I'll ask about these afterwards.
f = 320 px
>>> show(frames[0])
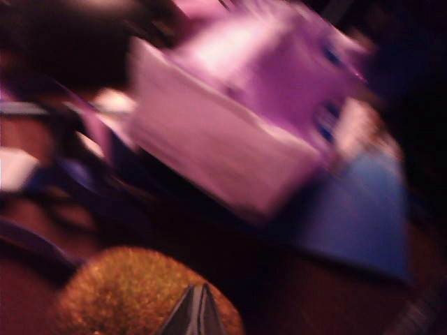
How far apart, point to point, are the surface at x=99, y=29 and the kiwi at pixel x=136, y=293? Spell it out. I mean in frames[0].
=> eighteen centimetres
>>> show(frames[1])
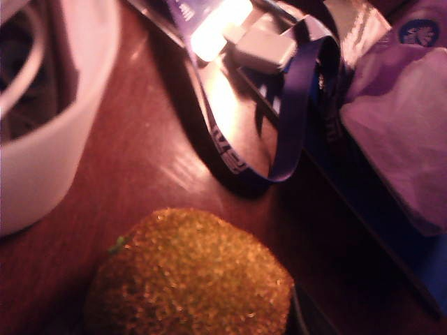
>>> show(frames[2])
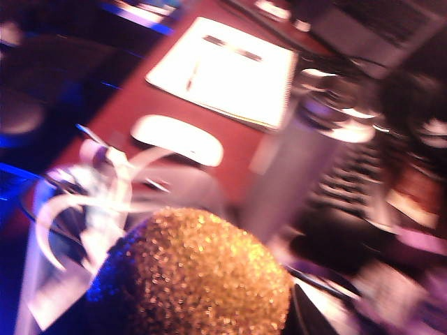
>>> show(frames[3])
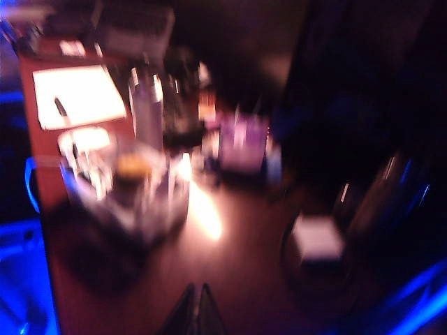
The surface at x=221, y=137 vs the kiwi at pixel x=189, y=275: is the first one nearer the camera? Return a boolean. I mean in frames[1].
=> false
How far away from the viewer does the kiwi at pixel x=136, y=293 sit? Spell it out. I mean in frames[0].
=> eleven centimetres
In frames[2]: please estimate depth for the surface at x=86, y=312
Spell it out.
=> eight centimetres
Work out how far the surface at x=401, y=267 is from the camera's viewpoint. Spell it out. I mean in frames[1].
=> twenty centimetres
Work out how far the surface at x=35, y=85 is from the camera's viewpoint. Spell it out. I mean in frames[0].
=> twenty-one centimetres
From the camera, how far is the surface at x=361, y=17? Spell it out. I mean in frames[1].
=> twenty-four centimetres
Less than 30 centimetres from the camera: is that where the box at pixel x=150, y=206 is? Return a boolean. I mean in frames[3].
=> false
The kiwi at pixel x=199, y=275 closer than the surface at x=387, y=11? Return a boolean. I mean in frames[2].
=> true
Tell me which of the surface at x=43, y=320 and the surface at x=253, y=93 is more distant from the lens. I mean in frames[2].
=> the surface at x=253, y=93
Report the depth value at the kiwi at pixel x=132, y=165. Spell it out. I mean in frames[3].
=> fifty-eight centimetres
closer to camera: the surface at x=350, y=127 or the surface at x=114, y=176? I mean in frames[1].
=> the surface at x=114, y=176
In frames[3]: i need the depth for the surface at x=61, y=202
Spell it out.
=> sixty-five centimetres
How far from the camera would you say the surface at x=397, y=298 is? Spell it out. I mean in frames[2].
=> thirty-five centimetres
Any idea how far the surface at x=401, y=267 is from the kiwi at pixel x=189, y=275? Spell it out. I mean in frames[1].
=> seventeen centimetres
